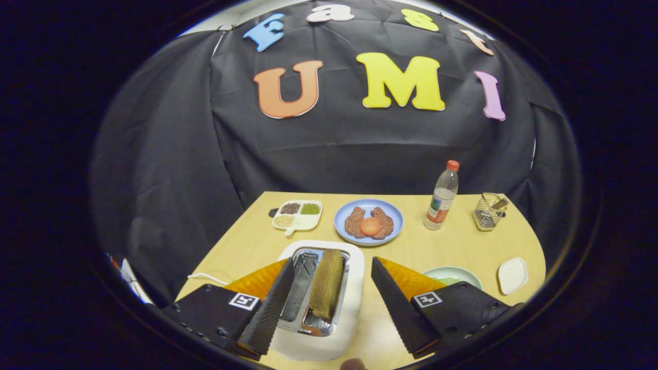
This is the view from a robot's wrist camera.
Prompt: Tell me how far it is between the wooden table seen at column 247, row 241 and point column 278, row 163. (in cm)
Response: About 44.0 cm.

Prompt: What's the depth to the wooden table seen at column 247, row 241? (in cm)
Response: About 45.1 cm.

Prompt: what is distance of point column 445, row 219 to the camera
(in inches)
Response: About 17.9 in.

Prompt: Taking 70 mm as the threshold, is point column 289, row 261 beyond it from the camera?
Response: Yes.

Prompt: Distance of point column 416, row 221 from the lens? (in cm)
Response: About 47.8 cm.

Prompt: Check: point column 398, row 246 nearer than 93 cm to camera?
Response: Yes.

